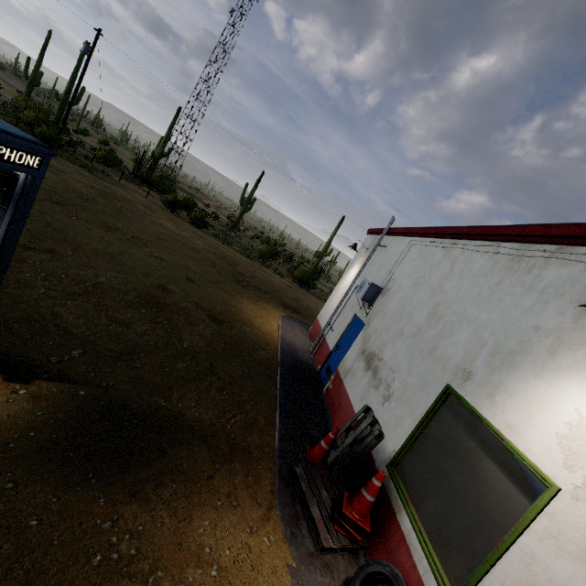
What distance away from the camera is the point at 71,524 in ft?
8.72

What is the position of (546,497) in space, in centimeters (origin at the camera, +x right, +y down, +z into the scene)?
(218, 177, 253)

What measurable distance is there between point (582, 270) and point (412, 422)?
2876 mm

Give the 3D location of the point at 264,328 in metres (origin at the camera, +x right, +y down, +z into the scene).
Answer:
(-1.02, 1.25, 10.35)

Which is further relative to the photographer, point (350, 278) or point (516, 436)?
point (350, 278)

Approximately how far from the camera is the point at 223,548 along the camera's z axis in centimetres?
312

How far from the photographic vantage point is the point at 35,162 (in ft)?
9.61

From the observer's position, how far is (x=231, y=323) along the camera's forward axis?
9.02 meters

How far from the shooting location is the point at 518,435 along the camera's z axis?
3.00m

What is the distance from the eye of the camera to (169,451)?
12.5 ft

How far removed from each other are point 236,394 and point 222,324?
313 centimetres

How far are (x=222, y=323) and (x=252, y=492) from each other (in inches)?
206

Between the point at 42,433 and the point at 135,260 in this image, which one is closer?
the point at 42,433

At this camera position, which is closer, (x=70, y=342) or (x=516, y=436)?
(x=516, y=436)

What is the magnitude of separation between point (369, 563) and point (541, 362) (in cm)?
302

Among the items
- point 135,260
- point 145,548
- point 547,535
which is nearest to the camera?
point 547,535

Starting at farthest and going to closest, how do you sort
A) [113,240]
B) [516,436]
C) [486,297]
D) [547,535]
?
[113,240] → [486,297] → [516,436] → [547,535]

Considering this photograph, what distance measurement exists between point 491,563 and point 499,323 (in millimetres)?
2583

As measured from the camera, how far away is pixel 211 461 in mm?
4004

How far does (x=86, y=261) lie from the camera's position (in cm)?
761

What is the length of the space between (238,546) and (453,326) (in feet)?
13.6

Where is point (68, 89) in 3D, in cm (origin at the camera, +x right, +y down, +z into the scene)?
(-2121, -1922, 2764)

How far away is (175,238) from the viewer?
15.4 meters
